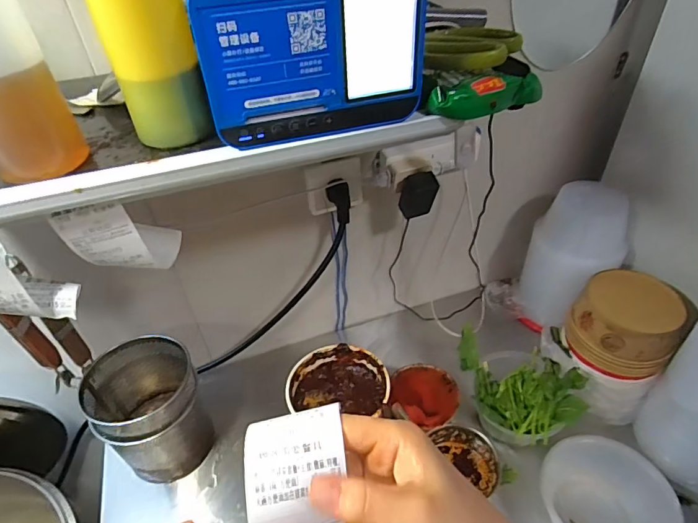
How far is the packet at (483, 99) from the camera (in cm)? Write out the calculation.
Edges: (424, 107), (541, 84)
True size ~ 10.7 cm
Apparent size = sqrt((541 - 424)**2 + (107 - 84)**2) = 119 px
Focal length ~ 450 px
Depth = focal length * true size / apparent size = 450 * 10.7 / 119 = 40.5 cm
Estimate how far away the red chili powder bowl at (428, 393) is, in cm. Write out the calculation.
Edges: (390, 397), (459, 397)
True size ~ 11.8 cm
Apparent size = 459 - 390 = 69 px
Depth = focal length * true size / apparent size = 450 * 11.8 / 69 = 77.0 cm
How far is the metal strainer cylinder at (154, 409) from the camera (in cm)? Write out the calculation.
Edges: (118, 344), (175, 481)
True size ~ 23.6 cm
Apparent size = sqrt((175 - 118)**2 + (481 - 344)**2) = 148 px
Depth = focal length * true size / apparent size = 450 * 23.6 / 148 = 71.8 cm
